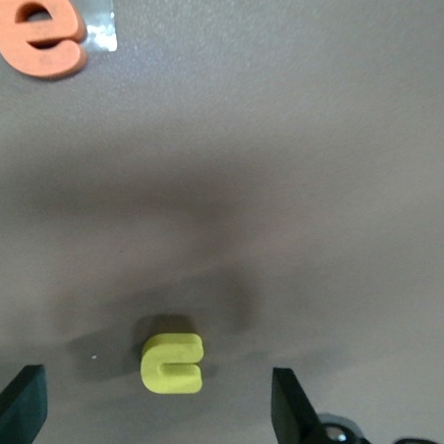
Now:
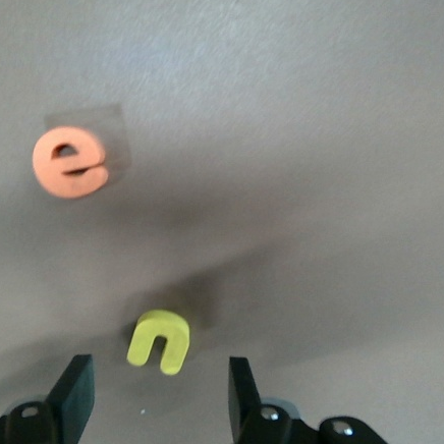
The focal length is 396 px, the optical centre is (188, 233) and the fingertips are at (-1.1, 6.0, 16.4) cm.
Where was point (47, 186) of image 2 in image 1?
[9, 57]
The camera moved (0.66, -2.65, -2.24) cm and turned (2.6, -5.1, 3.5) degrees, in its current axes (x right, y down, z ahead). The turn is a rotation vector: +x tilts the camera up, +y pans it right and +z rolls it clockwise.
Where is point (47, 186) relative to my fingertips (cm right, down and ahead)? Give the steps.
Same point in image 1: (9, 57)
Lens distortion: small
With the camera's turn undone = (9, 57) rotated by (-2.6, 5.1, -3.5) degrees = (43, 93)
Parallax in y = 93 - 186 = -93 px
Pixels from centre = 93 - 233 = -140 px
Depth = (focal length × move down - pixels from centre × move ahead) / parallax = (396 × (-2.65) - (-140) × (-2.24)) / (-93) = (-1049.4 - 313.6) / (-93) = -1363 / (-93) = 14.7 cm
Right of the camera = (x - centre x) × depth / focal length = (47 - 188) × 14.7 / 396 = -5.2 cm
Down from the camera = (y - centre y) × depth / focal length = (186 - 233) × 14.7 / 396 = -1.7 cm
Offset = (right, down, depth) - fingertips = (-5.2, -1.7, 14.7) - (-1.1, 6.0, 16.4) = (-4.1, -7.7, -1.7) cm
Would closing now pinch that exact spot? no
